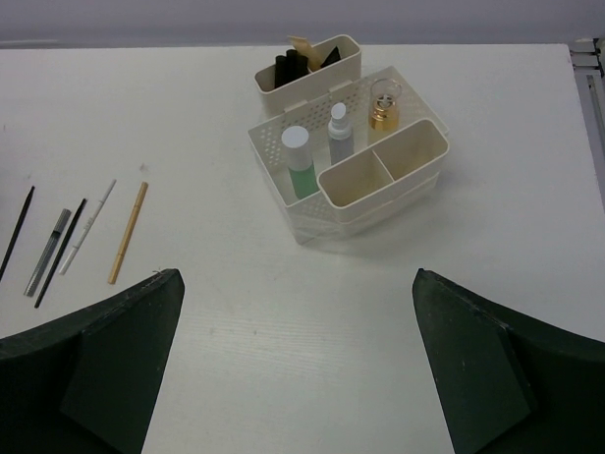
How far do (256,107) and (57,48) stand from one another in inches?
18.23

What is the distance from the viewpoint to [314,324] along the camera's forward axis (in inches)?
17.50

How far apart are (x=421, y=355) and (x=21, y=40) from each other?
0.918m

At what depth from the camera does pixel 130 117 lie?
2.027 feet

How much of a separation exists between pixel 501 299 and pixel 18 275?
2.023 ft

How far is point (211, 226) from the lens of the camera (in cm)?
51.5

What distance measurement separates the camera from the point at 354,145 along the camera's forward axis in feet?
1.768

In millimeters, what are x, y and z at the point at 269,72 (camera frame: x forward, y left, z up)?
(450, 39, 182)

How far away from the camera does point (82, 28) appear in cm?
70.7

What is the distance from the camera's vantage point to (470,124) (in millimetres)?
537

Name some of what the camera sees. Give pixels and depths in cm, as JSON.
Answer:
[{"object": "grey bottle", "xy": [340, 137], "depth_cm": 45.5}, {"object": "green bottle", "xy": [300, 171], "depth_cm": 44.7}, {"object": "amber bottle", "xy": [382, 109], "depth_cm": 44.0}]

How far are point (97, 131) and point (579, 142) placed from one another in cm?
70.3

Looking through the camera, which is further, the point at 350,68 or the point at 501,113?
the point at 501,113

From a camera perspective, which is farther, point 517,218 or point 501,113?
point 501,113

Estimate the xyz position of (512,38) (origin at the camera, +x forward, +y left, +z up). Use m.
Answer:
(0.613, -0.334, 0.300)

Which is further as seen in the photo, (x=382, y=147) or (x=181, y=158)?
(x=181, y=158)

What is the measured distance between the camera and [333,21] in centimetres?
62.8

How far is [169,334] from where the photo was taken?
0.441 feet
